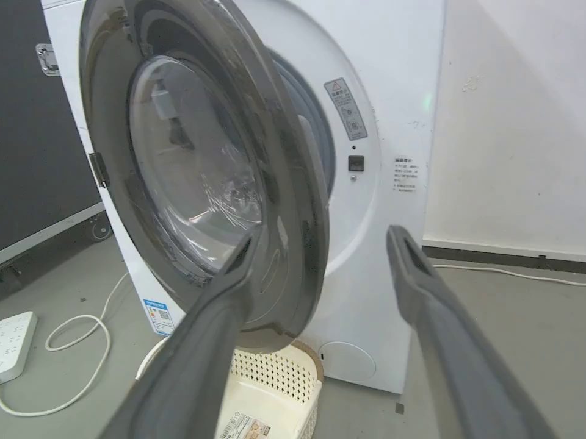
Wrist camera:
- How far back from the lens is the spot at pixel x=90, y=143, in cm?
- 55.6 cm
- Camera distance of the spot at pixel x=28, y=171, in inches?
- 40.8 in
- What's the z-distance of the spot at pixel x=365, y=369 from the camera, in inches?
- 22.2 in
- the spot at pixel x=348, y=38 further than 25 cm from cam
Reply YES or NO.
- YES
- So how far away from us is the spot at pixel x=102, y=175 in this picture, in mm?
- 545 mm
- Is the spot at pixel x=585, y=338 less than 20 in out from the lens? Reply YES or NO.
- NO
